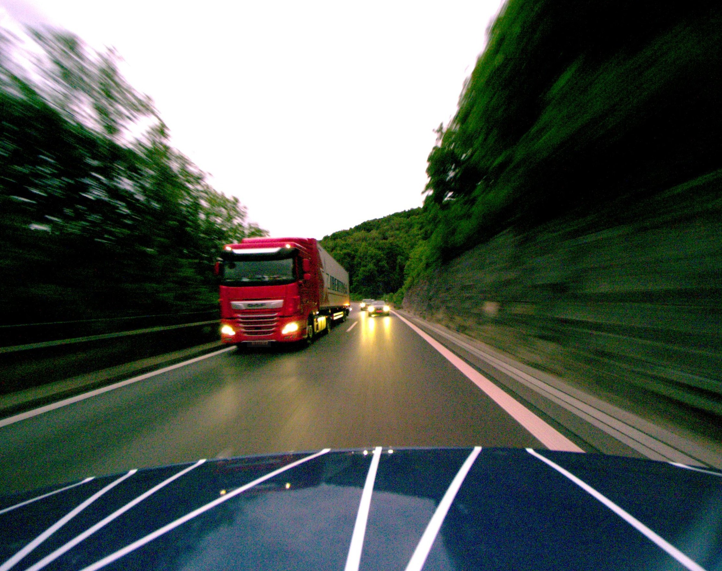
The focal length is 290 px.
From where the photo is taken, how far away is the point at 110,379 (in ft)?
21.5

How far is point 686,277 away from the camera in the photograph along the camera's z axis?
3.29m

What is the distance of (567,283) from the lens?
555 cm

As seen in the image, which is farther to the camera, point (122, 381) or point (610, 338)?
point (122, 381)

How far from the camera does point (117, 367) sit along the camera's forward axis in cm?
719

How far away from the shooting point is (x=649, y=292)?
372 cm

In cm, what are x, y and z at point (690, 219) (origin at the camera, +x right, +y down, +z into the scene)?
(416, -83, 349)

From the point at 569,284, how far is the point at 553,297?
48 cm

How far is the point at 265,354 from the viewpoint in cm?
948

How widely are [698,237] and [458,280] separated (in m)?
11.3

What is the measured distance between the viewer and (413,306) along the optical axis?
28.1 meters

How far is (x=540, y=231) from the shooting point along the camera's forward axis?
7.50 meters

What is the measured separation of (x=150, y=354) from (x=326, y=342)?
5.51 meters

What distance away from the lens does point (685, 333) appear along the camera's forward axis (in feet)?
10.1

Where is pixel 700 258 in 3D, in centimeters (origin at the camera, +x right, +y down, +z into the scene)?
(401, -32, 323)

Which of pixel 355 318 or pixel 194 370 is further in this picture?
pixel 355 318

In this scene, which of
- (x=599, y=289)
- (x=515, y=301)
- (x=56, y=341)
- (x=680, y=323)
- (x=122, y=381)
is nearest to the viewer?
(x=680, y=323)

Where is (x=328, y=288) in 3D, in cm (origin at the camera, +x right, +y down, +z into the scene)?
(-150, 17, 1412)

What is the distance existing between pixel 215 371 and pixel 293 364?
1.87 metres

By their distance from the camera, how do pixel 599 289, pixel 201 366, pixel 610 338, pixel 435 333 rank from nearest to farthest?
pixel 610 338, pixel 599 289, pixel 201 366, pixel 435 333

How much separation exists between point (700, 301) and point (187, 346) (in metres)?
11.5

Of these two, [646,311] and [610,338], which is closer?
[646,311]

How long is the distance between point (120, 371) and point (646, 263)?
414 inches
